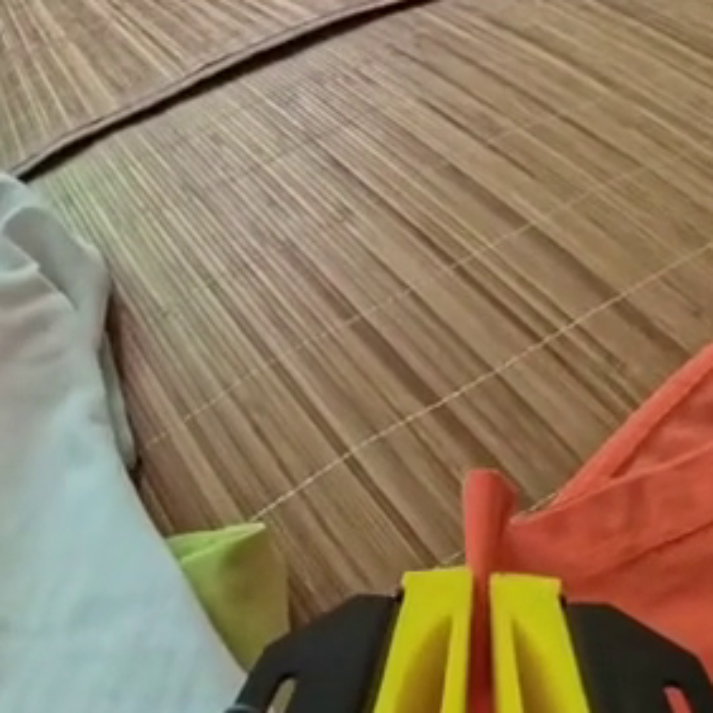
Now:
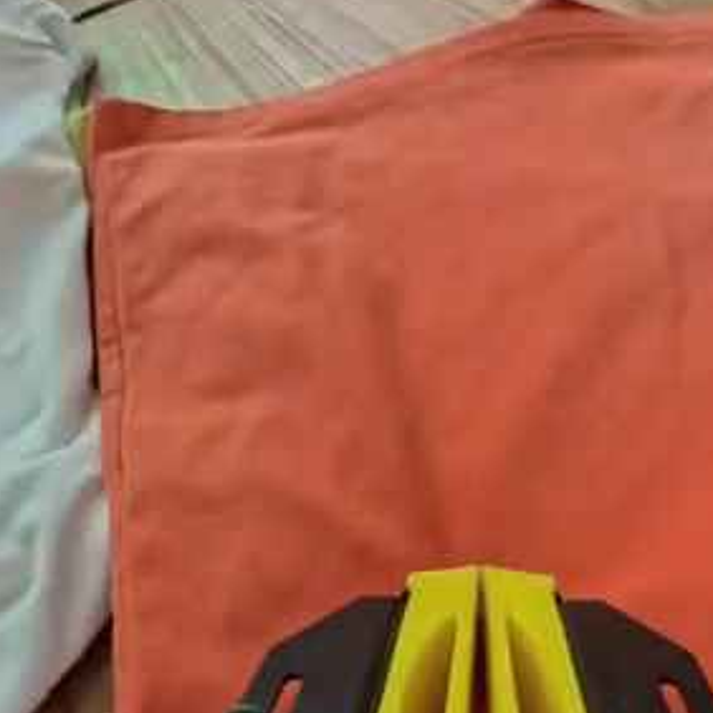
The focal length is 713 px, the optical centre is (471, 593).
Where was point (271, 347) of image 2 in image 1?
out of view
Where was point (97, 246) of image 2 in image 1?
out of view
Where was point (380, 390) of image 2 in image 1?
out of view
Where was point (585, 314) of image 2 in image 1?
out of view
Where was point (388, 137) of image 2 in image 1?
out of view
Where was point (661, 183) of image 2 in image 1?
out of view
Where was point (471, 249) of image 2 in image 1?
out of view
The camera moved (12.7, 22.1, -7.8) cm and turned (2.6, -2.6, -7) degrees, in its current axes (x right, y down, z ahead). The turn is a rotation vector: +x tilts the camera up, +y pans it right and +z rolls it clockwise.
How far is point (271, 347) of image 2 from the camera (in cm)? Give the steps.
In image 1: out of view, so can't triangulate
Depth ≈ 21.3 cm
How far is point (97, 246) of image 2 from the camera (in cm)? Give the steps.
In image 1: out of view, so can't triangulate
Depth ≈ 24.0 cm
